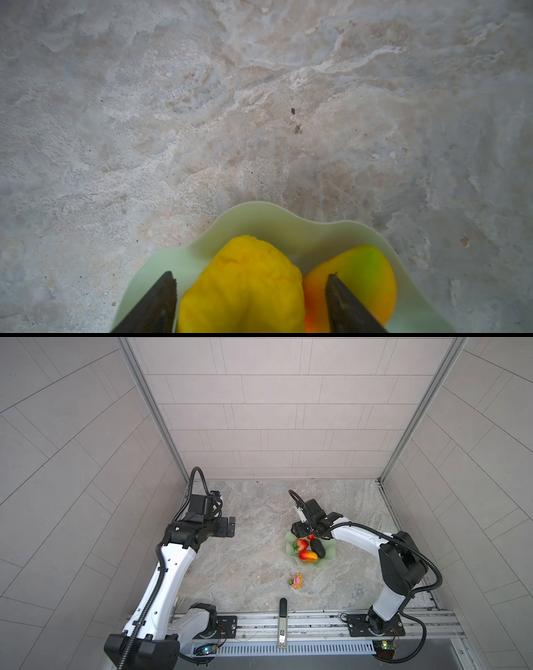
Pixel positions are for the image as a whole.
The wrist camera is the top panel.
lateral correction for the red-yellow mango at pixel [362, 268]: right
the red-yellow mango at pixel [362, 268] ahead of fingertips along the gripper's pointing direction (cm): 0.6
